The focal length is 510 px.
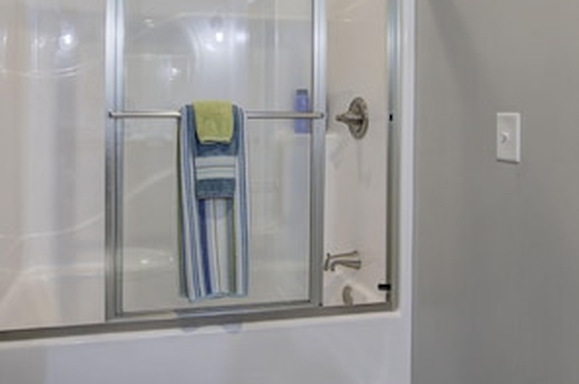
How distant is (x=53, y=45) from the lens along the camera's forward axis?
82.6 inches

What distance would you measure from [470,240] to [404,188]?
34 cm

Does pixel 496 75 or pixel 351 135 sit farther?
pixel 351 135

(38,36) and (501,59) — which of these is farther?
(38,36)

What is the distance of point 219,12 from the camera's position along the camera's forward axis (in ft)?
6.18

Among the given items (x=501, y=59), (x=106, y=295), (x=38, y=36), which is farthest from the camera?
(x=38, y=36)

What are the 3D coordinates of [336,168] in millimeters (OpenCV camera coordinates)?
(194, -120, 2311)

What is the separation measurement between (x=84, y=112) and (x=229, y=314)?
112 centimetres

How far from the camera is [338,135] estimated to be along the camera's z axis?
7.44 ft

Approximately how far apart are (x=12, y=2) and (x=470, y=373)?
210 centimetres

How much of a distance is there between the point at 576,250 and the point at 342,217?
108 centimetres

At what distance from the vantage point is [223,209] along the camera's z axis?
1.74 m

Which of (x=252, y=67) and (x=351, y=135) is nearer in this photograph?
(x=252, y=67)

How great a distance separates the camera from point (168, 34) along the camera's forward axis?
1761 millimetres

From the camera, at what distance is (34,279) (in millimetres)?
2140

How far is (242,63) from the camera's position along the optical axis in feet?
6.15

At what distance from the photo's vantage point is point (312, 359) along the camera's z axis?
1.90 meters

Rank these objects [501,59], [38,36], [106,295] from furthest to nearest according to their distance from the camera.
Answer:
[38,36]
[106,295]
[501,59]

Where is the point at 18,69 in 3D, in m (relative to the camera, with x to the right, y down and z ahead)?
(-1.17, -0.53, 2.03)

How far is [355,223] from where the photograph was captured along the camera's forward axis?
2243 mm

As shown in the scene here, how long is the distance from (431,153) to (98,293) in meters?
1.38

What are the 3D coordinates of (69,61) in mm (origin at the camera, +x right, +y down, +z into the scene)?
(-987, -584, 2130)

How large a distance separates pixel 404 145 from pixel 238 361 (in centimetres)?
93
